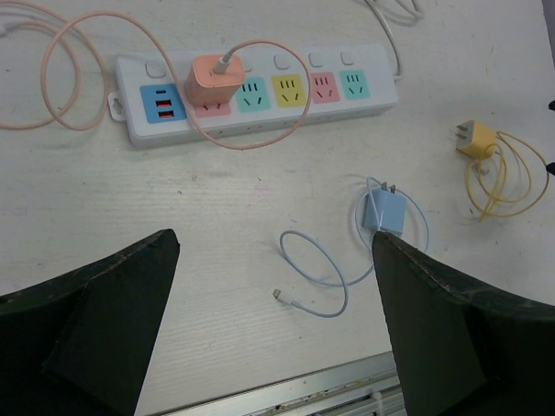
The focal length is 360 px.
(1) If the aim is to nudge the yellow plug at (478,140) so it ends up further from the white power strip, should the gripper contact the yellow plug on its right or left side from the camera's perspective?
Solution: left
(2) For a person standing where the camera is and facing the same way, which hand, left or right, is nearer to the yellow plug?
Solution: right
